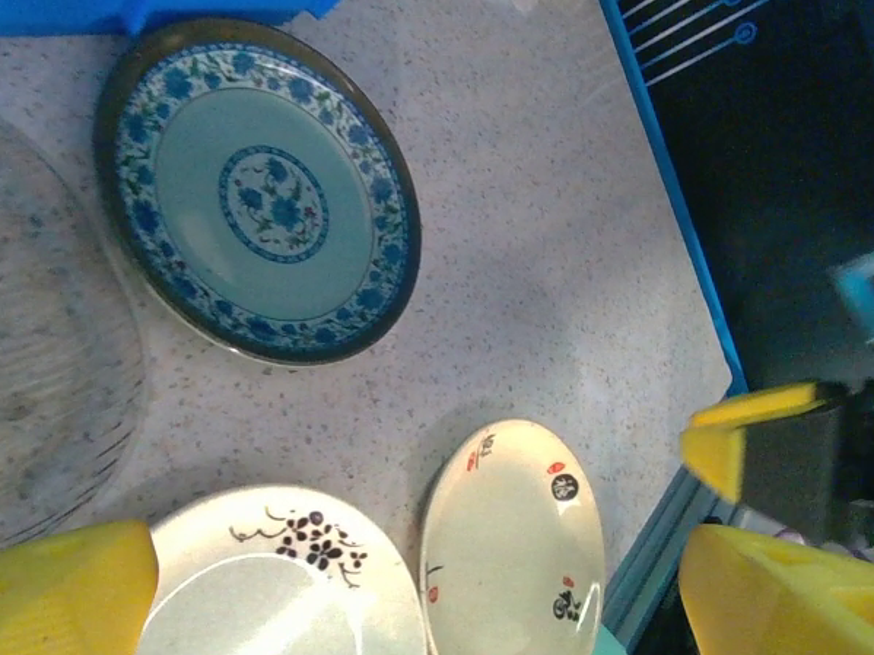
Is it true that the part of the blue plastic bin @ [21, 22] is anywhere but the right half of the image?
Yes

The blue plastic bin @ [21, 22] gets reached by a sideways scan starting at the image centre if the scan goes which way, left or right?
Left

